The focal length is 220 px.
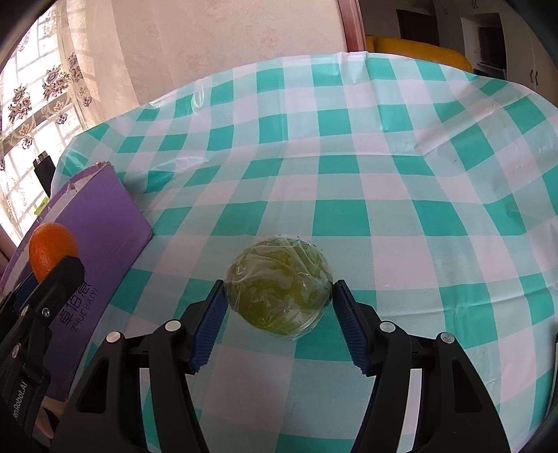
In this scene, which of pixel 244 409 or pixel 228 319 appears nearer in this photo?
pixel 244 409

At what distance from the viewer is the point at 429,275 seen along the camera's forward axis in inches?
5.81

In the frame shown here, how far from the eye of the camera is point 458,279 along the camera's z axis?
0.445 feet

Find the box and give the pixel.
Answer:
[94, 223]

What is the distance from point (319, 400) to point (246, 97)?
1.567 ft

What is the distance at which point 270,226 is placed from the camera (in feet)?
0.742

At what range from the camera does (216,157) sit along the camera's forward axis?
394mm

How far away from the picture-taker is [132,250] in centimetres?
22.5

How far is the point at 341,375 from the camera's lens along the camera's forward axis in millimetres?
114

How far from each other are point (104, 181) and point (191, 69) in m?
0.863

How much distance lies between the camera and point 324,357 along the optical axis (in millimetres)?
126

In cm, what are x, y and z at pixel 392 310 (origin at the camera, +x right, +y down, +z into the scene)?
(8.4, 5.9, 13.7)

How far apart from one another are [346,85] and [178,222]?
1.253 ft

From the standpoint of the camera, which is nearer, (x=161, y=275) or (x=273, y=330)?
(x=273, y=330)

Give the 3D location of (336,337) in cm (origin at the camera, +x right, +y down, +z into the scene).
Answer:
(3.9, 7.4, 13.4)

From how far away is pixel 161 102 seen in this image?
43.4 cm

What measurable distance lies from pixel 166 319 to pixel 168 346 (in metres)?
0.129

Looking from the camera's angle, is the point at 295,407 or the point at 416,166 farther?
the point at 416,166
